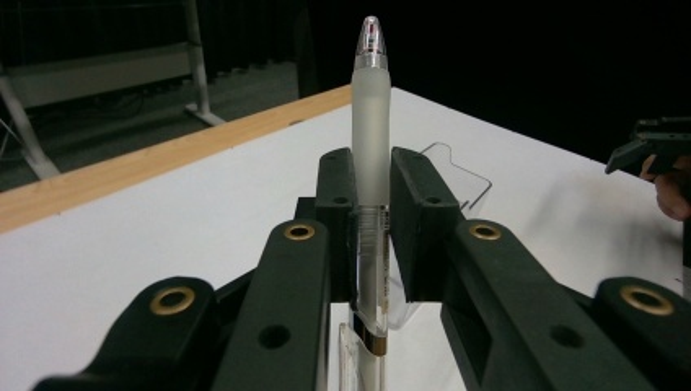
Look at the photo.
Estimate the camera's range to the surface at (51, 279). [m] About 0.286 m from the camera.
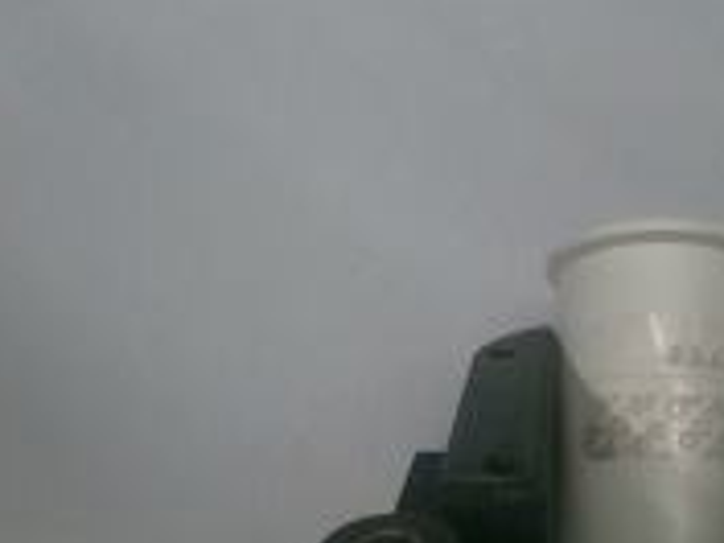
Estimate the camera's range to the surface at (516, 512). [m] About 0.064 m from the camera.
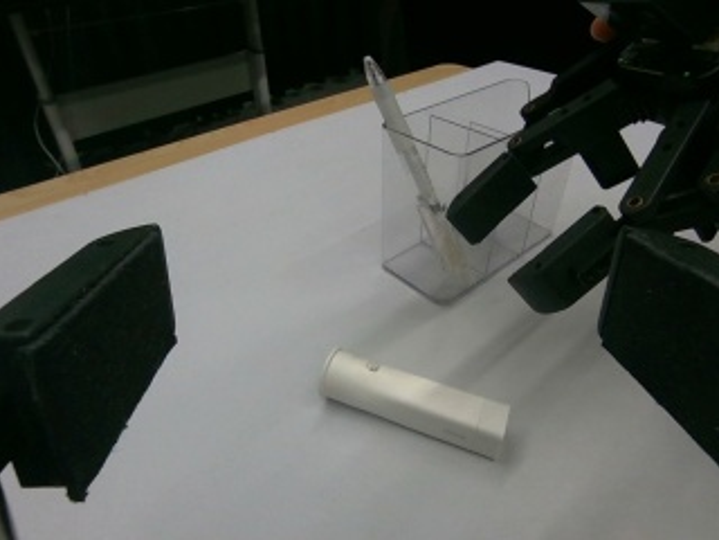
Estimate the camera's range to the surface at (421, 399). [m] About 0.230 m from the camera.
